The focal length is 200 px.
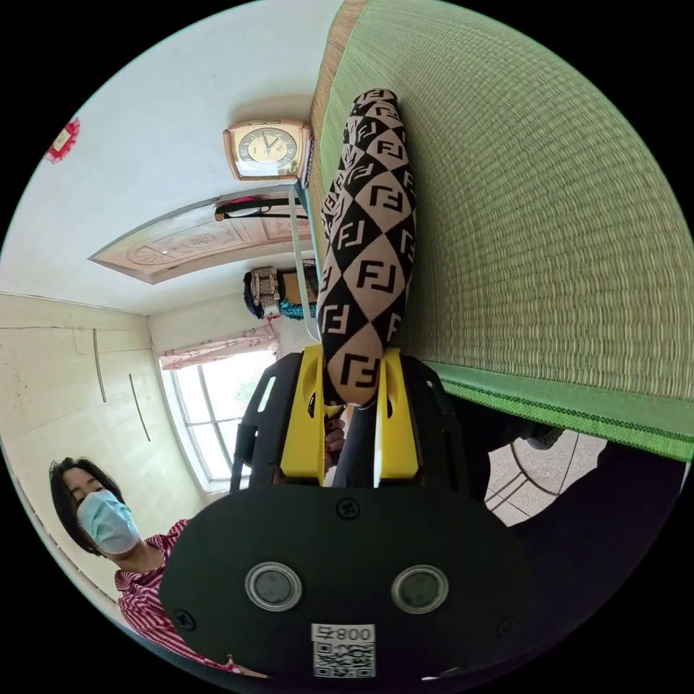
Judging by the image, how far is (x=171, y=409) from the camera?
268.5 centimetres

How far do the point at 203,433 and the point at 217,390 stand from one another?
995 mm

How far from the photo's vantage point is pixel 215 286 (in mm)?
2356

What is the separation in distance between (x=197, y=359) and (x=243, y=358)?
0.764 m

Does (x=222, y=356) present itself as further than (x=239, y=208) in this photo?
Yes

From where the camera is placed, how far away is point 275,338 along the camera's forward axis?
2929mm

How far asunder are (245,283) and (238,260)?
0.291 metres

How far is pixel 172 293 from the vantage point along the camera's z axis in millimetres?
2015

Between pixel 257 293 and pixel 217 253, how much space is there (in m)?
0.641

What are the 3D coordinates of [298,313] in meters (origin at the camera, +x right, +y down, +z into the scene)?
(-0.696, -0.511, 2.636)

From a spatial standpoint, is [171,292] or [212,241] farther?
[171,292]

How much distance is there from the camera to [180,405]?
289.4cm

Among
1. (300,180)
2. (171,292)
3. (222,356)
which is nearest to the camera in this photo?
(300,180)

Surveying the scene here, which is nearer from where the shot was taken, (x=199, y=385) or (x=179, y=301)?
(x=179, y=301)

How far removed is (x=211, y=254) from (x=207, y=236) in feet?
1.418

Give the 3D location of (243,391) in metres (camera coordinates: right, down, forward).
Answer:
(-1.808, 0.681, 3.135)

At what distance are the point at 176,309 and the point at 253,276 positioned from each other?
1.735 meters

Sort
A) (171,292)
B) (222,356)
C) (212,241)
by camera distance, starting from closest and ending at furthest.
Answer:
(212,241) < (171,292) < (222,356)

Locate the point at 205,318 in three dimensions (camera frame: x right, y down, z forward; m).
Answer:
(-2.276, -0.520, 2.689)

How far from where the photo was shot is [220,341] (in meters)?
2.759

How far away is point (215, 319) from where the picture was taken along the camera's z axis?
8.984 feet

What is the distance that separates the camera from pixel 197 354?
2.688 metres

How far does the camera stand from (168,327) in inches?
98.09
